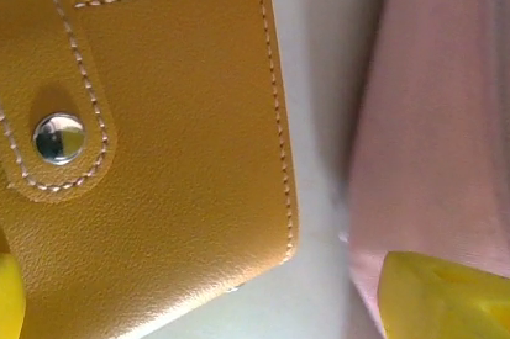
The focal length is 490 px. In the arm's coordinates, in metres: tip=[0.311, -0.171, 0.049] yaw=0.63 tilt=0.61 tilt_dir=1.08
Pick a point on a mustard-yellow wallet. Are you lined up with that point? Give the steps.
Mustard-yellow wallet: at (167, 123)
Spot straight below the gripper: (170, 252)
Offset right in the image: about 0.001 m
Offset up in the image: about 0.027 m
Image right, in the arm's axes = (cos(yaw), sin(yaw)) = (cos(0.63), sin(0.63)) = (0.808, 0.589)
Image up, in the arm's axes = (-sin(yaw), cos(yaw)) = (-0.589, 0.808)
Move = offset right * image right + offset up * image up = 0.001 * (0.808, 0.589) + 0.027 * (-0.589, 0.808) = (-0.015, 0.022) m
New position = tip + move = (0.311, -0.171) + (-0.015, 0.022) = (0.296, -0.149) m
Length of the move = sqrt((-0.015)^2 + 0.022^2) = 0.027 m
Lined up (within 0.02 m)? 0.027 >= 0.02, so no
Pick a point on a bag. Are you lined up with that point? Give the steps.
Bag: at (463, 49)
Spot straight below the gripper: (170, 252)
Offset right in the image: about 0.072 m
Offset up in the image: about 0.040 m
Image right, in the arm's axes = (cos(yaw), sin(yaw)) = (cos(0.63), sin(0.63)) = (0.808, 0.589)
Image up, in the arm's axes = (-sin(yaw), cos(yaw)) = (-0.589, 0.808)
Move = offset right * image right + offset up * image up = 0.072 * (0.808, 0.589) + 0.040 * (-0.589, 0.808) = (0.035, 0.075) m
New position = tip + move = (0.311, -0.171) + (0.035, 0.075) = (0.346, -0.096) m
Length of the move = sqrt(0.035^2 + 0.075^2) = 0.083 m
Lined up (within 0.02 m)? 0.083 >= 0.02, so no
